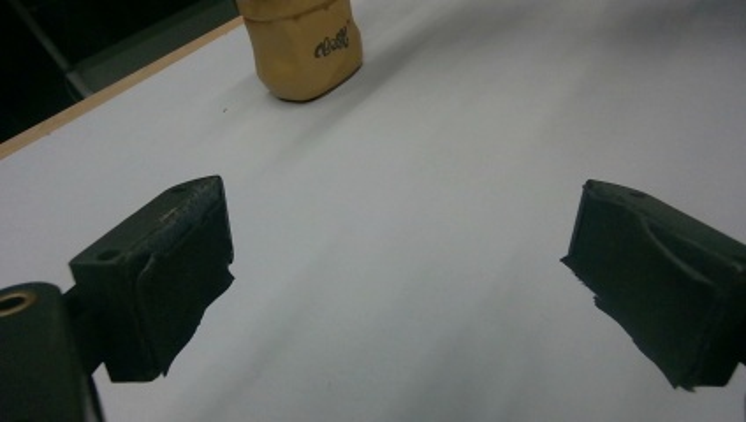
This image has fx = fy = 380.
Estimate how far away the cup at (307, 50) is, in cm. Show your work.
Actual size ≈ 7.9 cm
Edge pixels: (254, 50), (361, 50)
Apparent size = 361 - 254 = 107 px
Depth = focal length · actual size / apparent size = 380 · 7.9 / 107 = 28.1 cm
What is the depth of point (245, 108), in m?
0.300
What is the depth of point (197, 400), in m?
0.142
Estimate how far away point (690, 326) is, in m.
0.065
